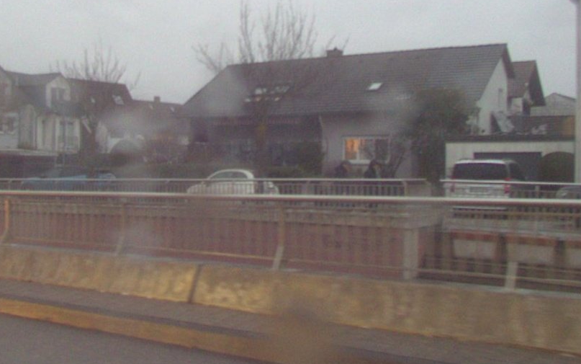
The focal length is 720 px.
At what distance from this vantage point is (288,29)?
20336 mm

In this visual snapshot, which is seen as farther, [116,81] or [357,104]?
[357,104]

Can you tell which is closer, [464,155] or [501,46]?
[464,155]

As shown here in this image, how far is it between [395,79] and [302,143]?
6.20 m

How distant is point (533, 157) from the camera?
28683 mm

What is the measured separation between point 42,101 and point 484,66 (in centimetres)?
3508

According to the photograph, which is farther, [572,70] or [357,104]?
[357,104]

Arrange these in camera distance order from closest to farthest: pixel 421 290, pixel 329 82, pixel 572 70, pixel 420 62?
pixel 421 290, pixel 329 82, pixel 572 70, pixel 420 62

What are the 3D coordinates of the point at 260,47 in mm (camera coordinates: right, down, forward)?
(-835, -3483, 19065)

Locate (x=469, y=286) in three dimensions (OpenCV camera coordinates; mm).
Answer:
(3285, 1893, 14225)

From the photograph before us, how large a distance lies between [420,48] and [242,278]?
27948 mm

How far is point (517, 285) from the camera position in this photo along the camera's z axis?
14.0m

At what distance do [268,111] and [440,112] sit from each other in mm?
15382

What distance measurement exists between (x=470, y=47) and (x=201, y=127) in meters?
15.7

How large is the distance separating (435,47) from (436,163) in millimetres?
11188

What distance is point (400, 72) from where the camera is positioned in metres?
40.0

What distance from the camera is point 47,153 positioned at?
5103 centimetres

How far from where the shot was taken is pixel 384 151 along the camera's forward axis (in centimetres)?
3492

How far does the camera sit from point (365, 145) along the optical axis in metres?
35.6

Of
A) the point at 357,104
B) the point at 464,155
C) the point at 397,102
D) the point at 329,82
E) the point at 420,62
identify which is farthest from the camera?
the point at 420,62

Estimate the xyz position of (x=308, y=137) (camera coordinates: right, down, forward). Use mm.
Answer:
(906, -2467, 41029)

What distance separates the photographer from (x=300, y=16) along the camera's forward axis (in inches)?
781

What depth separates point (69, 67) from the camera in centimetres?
2215
